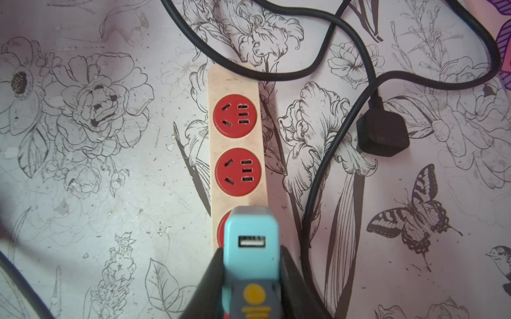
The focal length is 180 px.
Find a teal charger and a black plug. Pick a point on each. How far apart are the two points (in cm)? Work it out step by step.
Teal charger: at (252, 234), depth ~ 8.1 cm
Black plug: at (382, 131), depth ~ 15.1 cm
Difference across the image ~ 12.2 cm
Depth difference = 15.1 - 8.1 = 7.0 cm
Distance = sqrt(difference across the image**2 + depth difference**2) = sqrt(12.2**2 + 7.0**2) = 14.1 cm
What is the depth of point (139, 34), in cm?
19.5
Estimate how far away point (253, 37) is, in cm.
20.2
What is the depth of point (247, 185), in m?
0.143
